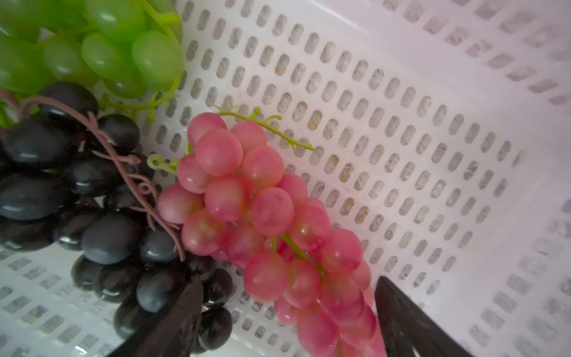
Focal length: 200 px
1. Guess how far the spot at pixel [520, 116] is from the lens. I need it in mm.
99
2. Guess how far the spot at pixel [181, 303] is from the lens. I need it in mm.
81
3. Guess how far the spot at pixel [111, 325] is from the lens. I need it in mm.
125
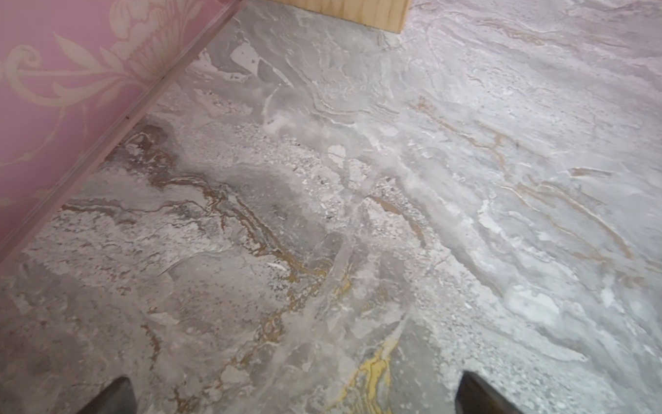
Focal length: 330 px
4. Guess how far the spot at pixel [542, 410] is from the lens. I need it in mm.
145
5. Guess how far the spot at pixel [208, 366] is from the lens. I need it in mm.
141
6. Guess how far the spot at pixel [180, 360] is from the lens. I need it in mm.
141
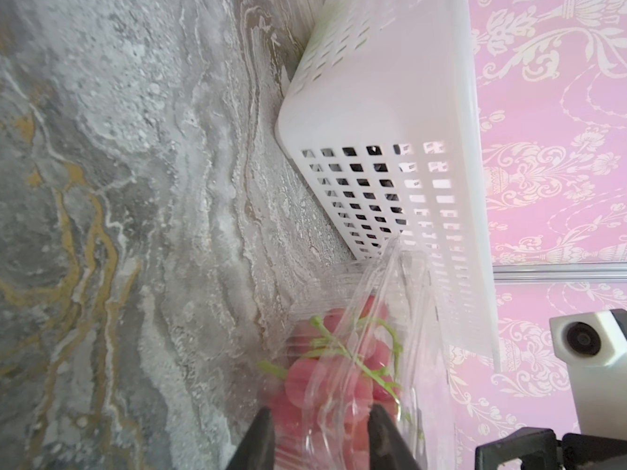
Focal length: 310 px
7. Guess how far the spot at pixel [192, 45] is from the lens. I need it in mm.
141
8. Guess how far the spot at pixel [453, 55] is from the lens. I need it in mm.
99
9. Guess how far the spot at pixel [49, 96] is from the lens. I need it in mm.
93
